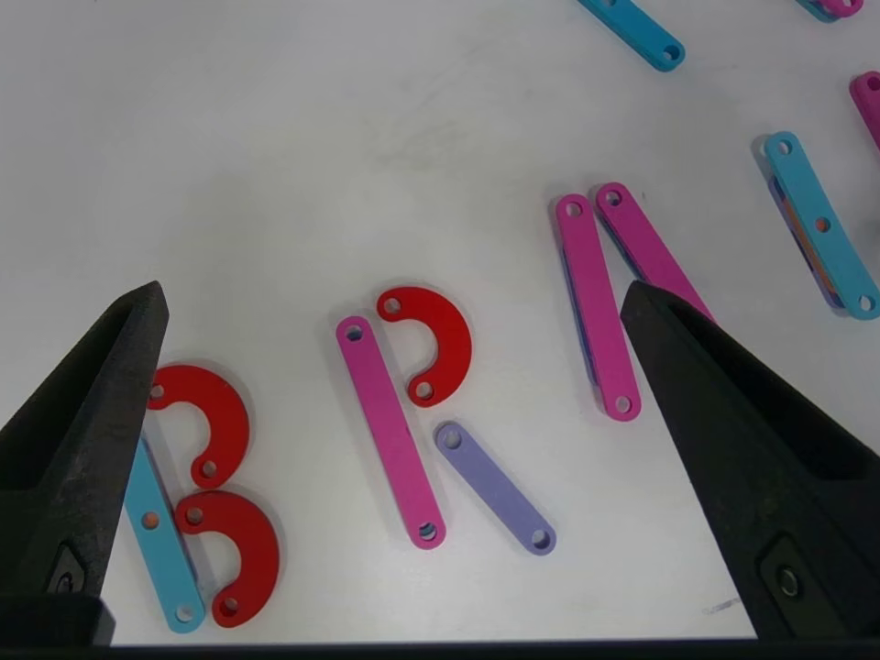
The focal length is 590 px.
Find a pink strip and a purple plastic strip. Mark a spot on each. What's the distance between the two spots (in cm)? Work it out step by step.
Pink strip: at (356, 337), depth: about 32.9 cm
Purple plastic strip: at (531, 530), depth: about 32.0 cm
Gap in the image plane: about 14.1 cm
Depth gap = 32.9 - 32.0 = 0.9 cm
Distance = sqrt(gap in the image plane^2 + depth gap^2) = sqrt(14.1^2 + 0.9^2) = 14.1 cm
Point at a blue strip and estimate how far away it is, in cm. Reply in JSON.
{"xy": [169, 566], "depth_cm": 30.4}
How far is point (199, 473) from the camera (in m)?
0.316
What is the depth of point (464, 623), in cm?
31.6
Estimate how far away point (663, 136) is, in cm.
35.6
